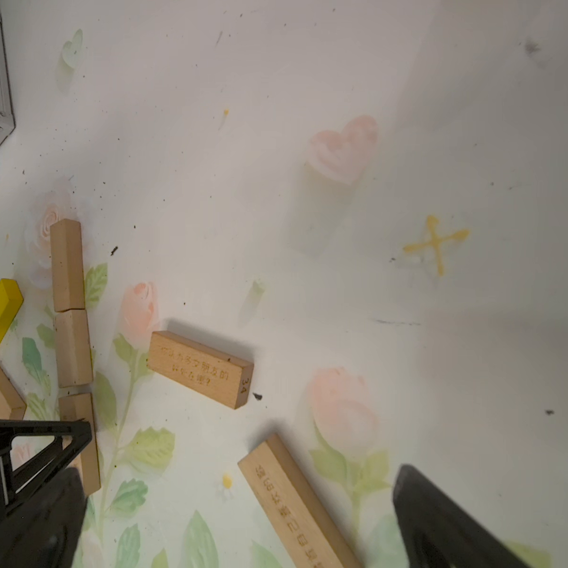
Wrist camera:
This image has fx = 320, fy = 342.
**Question:** How far away along the pointing direction is the block near column 313, row 541 from the gripper fingertips?
A) 30 mm
B) 59 mm
**Answer:** A

**Question:** How far away along the pointing direction is the yellow bar near column 7, row 298 from the gripper fingertips?
A) 126 mm
B) 229 mm
C) 418 mm
**Answer:** B

**Question:** How much do the fingers need to go left or right to get in line with the block near column 313, row 541?
A) right by 38 mm
B) left by 38 mm
**Answer:** A

**Question:** Do I correct left or right to get aligned with the yellow bar near column 7, row 298?
A) right
B) left
**Answer:** B

